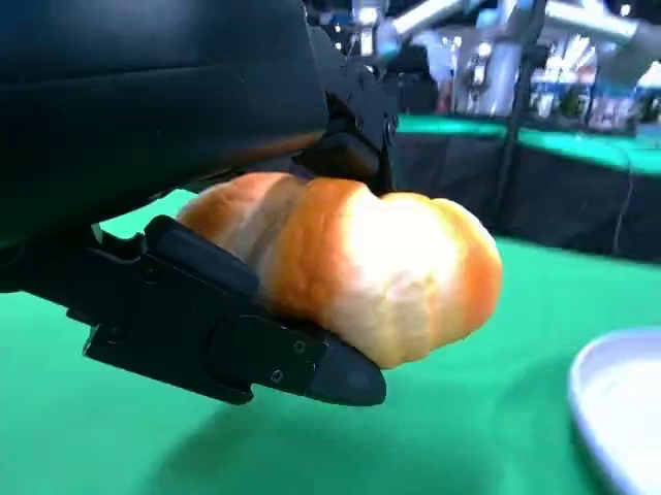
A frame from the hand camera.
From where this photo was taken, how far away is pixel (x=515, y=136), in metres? Its depth is about 0.883 metres.
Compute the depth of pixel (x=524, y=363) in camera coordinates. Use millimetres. 245 millimetres, roughly.
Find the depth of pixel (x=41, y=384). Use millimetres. Somewhere near 207 millimetres.
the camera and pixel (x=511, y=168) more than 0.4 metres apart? Yes
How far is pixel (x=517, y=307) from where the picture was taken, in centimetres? About 31.8 centimetres.
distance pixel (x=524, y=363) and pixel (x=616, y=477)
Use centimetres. They're about 10.3 centimetres apart.
